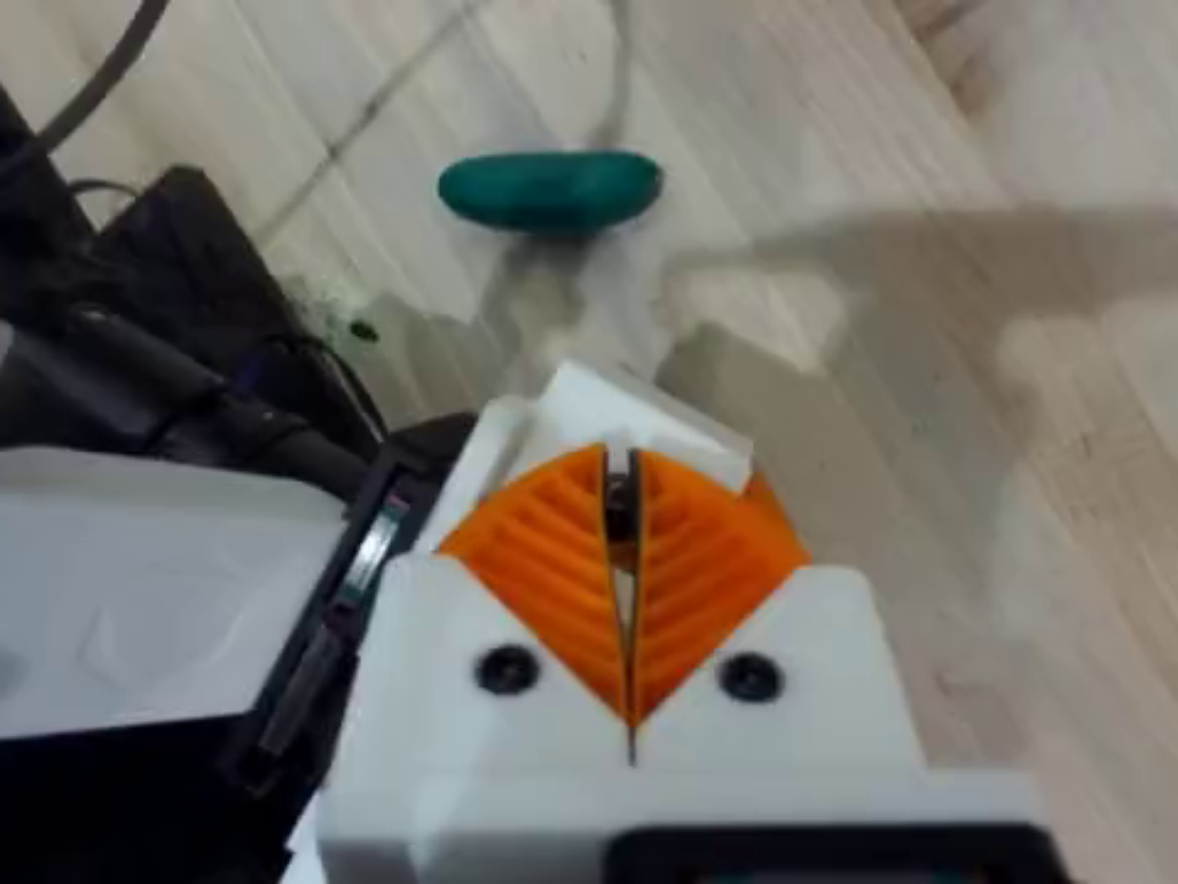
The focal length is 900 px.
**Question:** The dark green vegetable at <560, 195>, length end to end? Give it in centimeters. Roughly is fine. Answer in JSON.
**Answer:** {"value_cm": 9}

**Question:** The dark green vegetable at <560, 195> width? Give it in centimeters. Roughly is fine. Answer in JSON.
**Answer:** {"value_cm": 3}

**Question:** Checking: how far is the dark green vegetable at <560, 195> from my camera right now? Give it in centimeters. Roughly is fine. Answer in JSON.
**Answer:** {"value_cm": 35}

